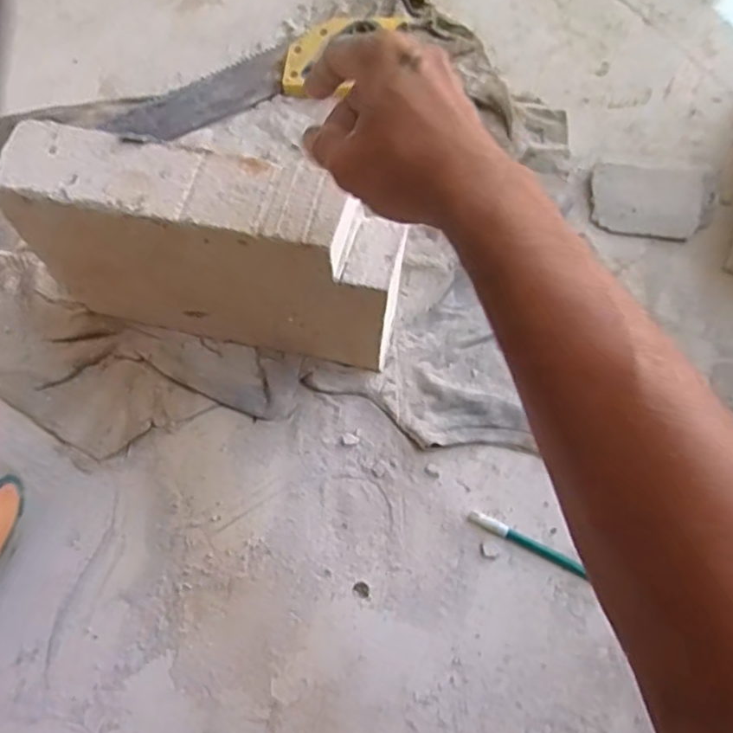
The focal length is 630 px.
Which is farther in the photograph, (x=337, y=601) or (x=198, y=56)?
(x=198, y=56)

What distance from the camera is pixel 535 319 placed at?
0.265 meters

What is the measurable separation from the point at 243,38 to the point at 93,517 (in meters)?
0.628

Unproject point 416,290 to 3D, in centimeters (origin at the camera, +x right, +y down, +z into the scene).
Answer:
(5.3, -8.1, 68.0)

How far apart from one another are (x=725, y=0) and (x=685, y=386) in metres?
0.844

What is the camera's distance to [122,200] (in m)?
0.483

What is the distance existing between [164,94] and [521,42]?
448 millimetres

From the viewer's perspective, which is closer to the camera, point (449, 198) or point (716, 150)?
point (449, 198)

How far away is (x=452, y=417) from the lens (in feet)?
2.050

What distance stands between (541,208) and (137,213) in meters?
0.323

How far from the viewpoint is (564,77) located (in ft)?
2.603

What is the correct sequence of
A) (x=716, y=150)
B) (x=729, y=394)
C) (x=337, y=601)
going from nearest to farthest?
(x=337, y=601) < (x=729, y=394) < (x=716, y=150)

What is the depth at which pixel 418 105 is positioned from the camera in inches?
12.15

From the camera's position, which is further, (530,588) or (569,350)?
(530,588)

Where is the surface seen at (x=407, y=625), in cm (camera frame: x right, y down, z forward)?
(3.6, 22.9, 55.5)

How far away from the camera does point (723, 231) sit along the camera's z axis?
71.6cm

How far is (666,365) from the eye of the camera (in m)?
0.243

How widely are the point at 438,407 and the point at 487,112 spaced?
377mm

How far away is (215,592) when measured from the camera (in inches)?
22.27

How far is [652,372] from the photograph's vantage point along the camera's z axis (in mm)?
239

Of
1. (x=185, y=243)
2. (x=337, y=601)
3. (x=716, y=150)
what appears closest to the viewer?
(x=185, y=243)

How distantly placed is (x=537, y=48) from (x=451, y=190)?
0.636 m

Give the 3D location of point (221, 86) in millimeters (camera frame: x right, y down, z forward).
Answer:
(-175, -338, 768)
